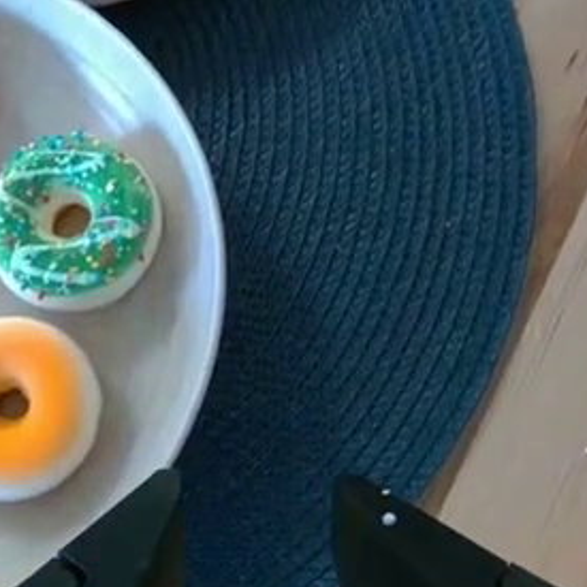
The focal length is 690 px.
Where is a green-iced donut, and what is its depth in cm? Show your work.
Location: (67, 272)
Opposite edges: (72, 135), (72, 308)
Apparent size = 308 - 135 = 173 px
True size ~ 4.9 cm
Distance = focal length * true size / apparent size = 690 * 4.9 / 173 = 19.5 cm
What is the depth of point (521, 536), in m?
0.196
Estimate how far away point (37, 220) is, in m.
0.192
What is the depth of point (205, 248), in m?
0.181
